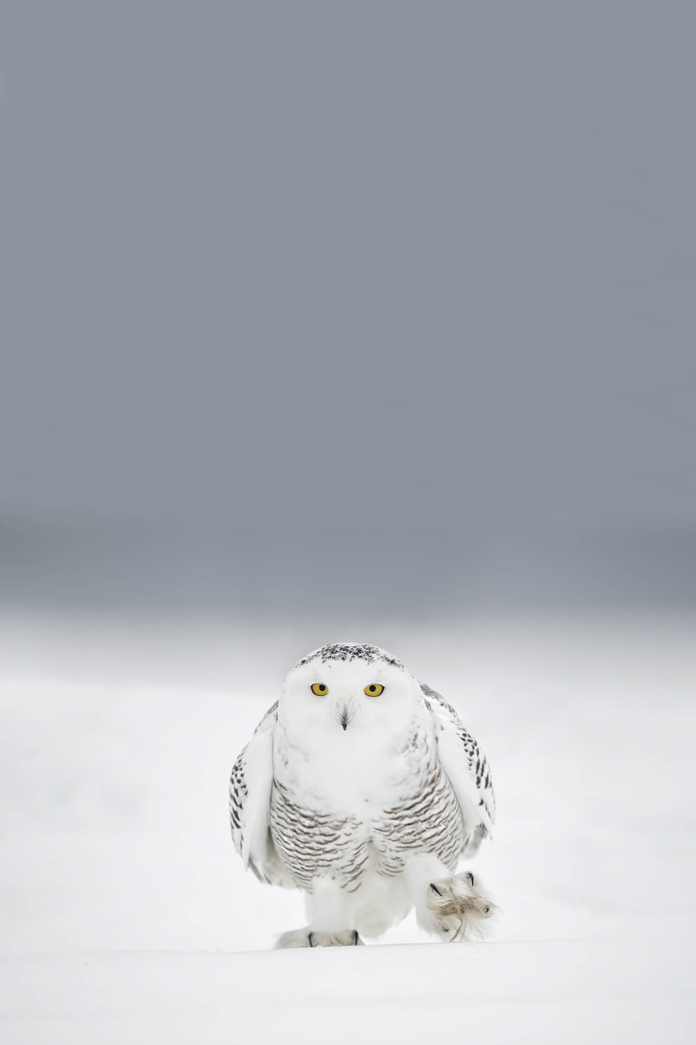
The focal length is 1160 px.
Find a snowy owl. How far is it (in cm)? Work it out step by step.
Pixel: (363, 801)
Endpoints: (313, 653), (445, 939)
Size in the image = √((445 - 313)² + (939 - 653)²) = 315 px
True size ≈ 48.0 cm
Depth = focal length × true size / size in the image = 1160 × 48.0 / 315 = 176.8 cm
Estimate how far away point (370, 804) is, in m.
1.74
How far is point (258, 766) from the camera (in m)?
1.85
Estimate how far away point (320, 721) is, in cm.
172.5
